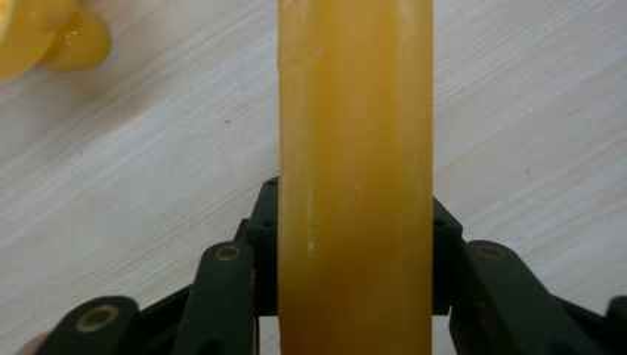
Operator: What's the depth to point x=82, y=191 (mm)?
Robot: Approximately 161 mm.
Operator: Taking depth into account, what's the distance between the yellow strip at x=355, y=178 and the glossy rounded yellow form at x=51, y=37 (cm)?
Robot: Approximately 14 cm.
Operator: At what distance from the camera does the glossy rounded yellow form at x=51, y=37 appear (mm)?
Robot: Approximately 126 mm.
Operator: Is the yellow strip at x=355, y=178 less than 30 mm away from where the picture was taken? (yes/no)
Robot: No.
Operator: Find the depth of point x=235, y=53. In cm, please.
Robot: Approximately 16 cm.
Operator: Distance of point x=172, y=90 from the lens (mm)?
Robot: Approximately 160 mm.
